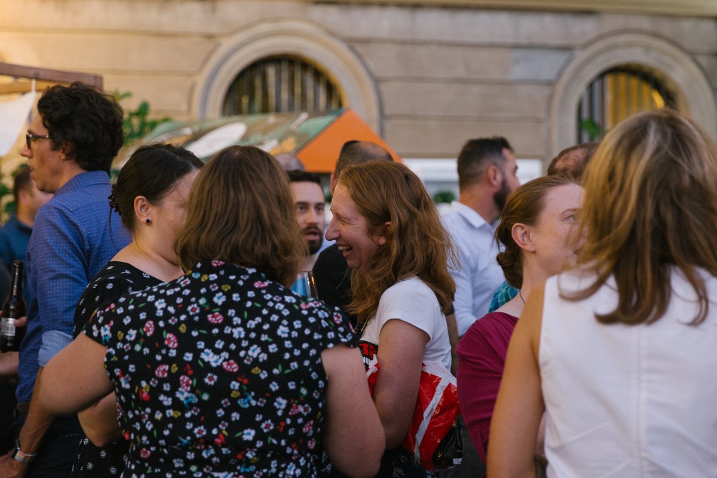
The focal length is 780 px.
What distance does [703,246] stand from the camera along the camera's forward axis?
5.69ft

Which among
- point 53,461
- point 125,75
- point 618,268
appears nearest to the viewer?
point 618,268

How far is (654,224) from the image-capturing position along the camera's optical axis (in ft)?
5.66

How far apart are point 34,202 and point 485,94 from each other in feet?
23.3

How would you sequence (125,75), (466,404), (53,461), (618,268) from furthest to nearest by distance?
(125,75)
(53,461)
(466,404)
(618,268)

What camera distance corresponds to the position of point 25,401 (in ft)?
10.0

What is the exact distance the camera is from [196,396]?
1.88 meters

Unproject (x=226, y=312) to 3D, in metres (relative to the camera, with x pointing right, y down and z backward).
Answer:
(-0.32, 0.18, -1.91)

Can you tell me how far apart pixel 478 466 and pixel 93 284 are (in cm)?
204

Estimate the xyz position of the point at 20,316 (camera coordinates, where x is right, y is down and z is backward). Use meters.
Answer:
(-1.64, 0.38, -3.79)

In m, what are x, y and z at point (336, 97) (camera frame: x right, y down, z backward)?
(-0.31, -2.04, -11.25)

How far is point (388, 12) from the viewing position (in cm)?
1102

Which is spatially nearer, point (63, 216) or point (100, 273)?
point (100, 273)

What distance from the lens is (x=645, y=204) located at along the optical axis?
1726 millimetres

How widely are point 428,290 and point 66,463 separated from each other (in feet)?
4.82

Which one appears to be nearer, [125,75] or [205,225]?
[205,225]

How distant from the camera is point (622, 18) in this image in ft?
38.4

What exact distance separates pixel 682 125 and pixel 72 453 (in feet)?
7.64

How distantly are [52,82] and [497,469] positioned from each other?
3.40m

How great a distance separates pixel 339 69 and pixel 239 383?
946 centimetres

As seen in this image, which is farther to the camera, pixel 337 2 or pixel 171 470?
pixel 337 2

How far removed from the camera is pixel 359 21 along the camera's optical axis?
1095 centimetres

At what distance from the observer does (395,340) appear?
248 cm
